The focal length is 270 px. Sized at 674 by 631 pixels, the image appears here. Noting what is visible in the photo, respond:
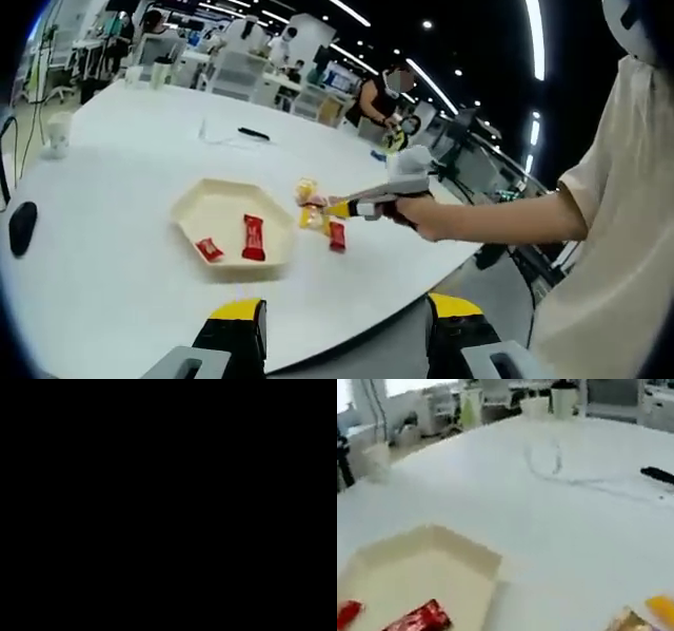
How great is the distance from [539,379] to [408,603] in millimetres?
4349

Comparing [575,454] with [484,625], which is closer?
[484,625]

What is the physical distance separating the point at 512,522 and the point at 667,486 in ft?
0.96

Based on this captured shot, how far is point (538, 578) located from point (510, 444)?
0.50m

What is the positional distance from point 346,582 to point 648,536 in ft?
1.23

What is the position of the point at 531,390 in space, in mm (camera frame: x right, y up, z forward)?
(272, 1605, 3534)

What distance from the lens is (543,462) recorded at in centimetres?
56.9

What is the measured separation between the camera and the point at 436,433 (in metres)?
4.55

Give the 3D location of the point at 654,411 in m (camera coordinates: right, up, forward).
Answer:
(1.271, 0.932, 2.139)

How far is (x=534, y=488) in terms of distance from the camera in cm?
45.5

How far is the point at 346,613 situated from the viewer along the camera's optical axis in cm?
23.6

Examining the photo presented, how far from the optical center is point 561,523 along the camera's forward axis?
35.1cm

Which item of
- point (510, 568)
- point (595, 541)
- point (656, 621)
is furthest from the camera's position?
point (595, 541)

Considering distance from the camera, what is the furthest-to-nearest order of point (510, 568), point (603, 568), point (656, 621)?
point (510, 568), point (603, 568), point (656, 621)

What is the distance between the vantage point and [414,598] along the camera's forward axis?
0.852 feet

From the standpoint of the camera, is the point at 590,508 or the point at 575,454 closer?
the point at 590,508

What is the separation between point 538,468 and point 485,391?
3520 mm

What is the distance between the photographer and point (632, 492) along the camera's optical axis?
41.3cm

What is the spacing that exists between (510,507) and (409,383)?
498.9 cm

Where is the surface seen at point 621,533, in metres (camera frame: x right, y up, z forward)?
(0.144, -0.034, 0.316)

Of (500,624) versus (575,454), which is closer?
(500,624)

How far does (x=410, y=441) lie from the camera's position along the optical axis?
4455mm

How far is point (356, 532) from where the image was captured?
0.42m
